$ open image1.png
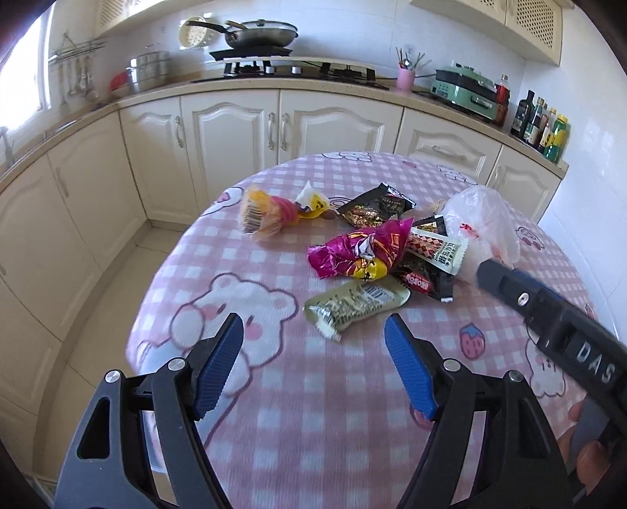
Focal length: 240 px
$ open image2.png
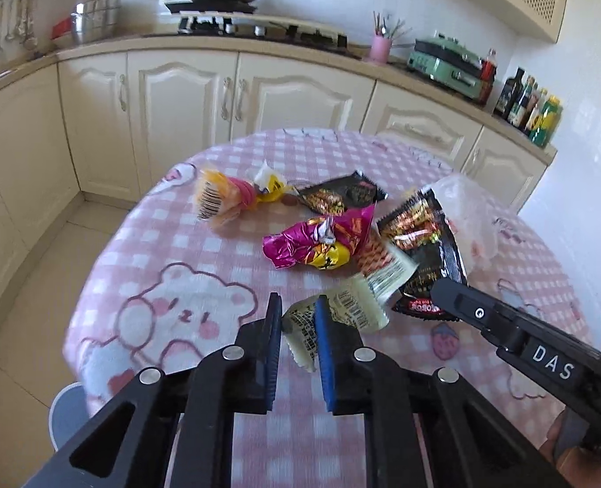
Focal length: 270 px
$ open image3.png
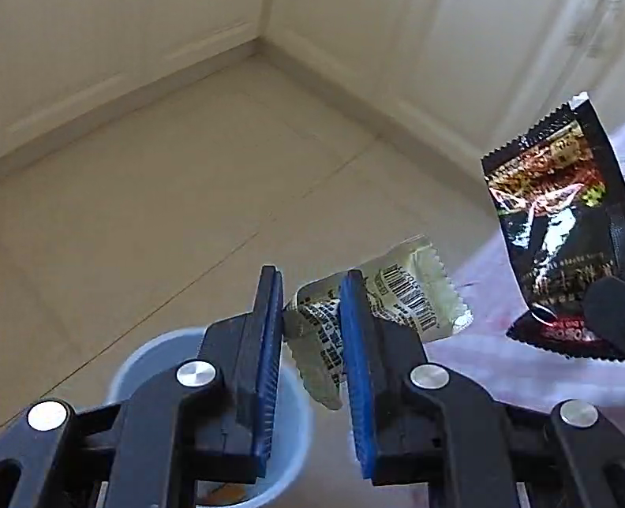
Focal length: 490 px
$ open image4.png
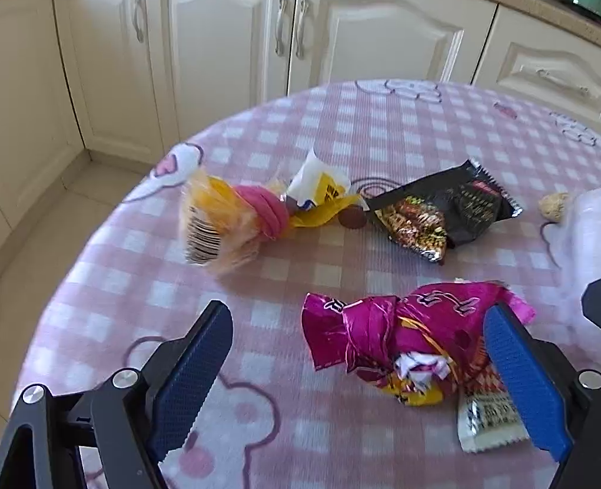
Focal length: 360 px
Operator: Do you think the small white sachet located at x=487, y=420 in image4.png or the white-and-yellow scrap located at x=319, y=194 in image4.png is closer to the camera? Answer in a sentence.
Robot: In the depth comparison of the small white sachet located at x=487, y=420 in image4.png and the white-and-yellow scrap located at x=319, y=194 in image4.png, the closer one is the small white sachet.
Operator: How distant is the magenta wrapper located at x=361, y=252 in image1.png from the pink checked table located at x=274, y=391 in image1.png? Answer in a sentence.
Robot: The segment joining the pink checked table located at x=274, y=391 in image1.png and the magenta wrapper located at x=361, y=252 in image1.png has a length of 10.6 centimeters.
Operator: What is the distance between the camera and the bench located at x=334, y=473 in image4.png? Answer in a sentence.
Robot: The camera's distance to the bench located at x=334, y=473 in image4.png comes out to 11.3 centimeters.
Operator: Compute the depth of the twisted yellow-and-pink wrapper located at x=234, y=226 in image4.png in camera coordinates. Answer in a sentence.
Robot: The picture puts the twisted yellow-and-pink wrapper located at x=234, y=226 in image4.png at a depth of 14.4 centimeters.
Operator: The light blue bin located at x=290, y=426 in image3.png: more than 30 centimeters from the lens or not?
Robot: yes
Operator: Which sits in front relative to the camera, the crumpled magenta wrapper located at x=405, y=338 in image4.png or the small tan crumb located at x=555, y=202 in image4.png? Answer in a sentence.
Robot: Between the small tan crumb located at x=555, y=202 in image4.png and the crumpled magenta wrapper located at x=405, y=338 in image4.png, the nearer to the camera turns out to be the crumpled magenta wrapper.
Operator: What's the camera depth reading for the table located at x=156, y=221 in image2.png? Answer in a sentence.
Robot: The distance from the camera to the table located at x=156, y=221 in image2.png is 19.4 centimeters.
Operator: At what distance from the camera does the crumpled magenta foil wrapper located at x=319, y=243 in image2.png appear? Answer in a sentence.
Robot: In camera coordinates, the crumpled magenta foil wrapper located at x=319, y=243 in image2.png has a depth of 17.7 centimeters.
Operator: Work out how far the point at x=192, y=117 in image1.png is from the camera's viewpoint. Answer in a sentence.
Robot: The point at x=192, y=117 in image1.png is at a depth of 74.0 centimeters.
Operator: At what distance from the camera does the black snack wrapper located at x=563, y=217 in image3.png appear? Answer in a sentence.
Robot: The distance from the camera to the black snack wrapper located at x=563, y=217 in image3.png is 15.3 centimeters.
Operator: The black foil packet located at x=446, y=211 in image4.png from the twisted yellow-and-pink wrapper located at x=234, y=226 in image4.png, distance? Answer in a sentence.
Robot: The distance separating the black foil packet located at x=446, y=211 in image4.png and the twisted yellow-and-pink wrapper located at x=234, y=226 in image4.png is roughly 11.2 centimeters.
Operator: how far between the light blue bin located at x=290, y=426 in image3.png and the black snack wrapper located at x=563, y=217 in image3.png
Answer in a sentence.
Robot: distance from the light blue bin located at x=290, y=426 in image3.png to the black snack wrapper located at x=563, y=217 in image3.png is roughly 52.7 centimeters
